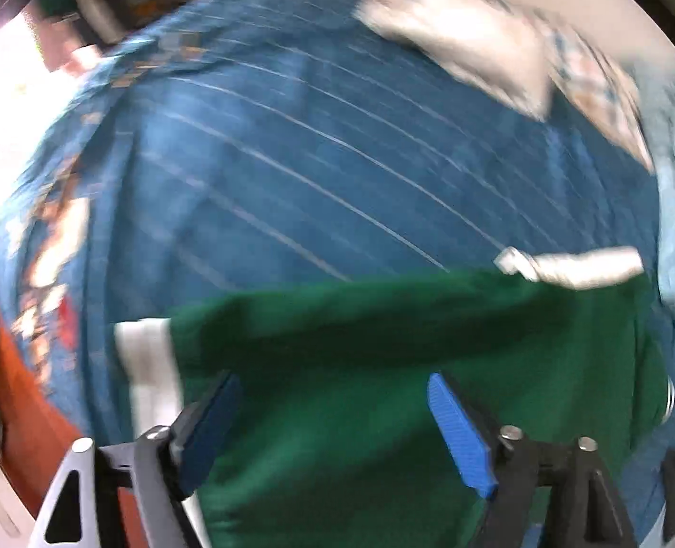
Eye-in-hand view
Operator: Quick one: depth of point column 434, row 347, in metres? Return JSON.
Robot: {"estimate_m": 0.220}
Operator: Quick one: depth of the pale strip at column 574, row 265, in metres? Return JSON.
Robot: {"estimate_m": 0.274}
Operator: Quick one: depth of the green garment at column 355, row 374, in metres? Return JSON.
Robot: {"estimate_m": 0.213}
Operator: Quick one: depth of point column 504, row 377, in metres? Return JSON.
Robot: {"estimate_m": 0.224}
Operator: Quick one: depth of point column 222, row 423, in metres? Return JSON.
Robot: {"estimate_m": 0.089}
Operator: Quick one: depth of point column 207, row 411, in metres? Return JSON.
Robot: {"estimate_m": 0.081}
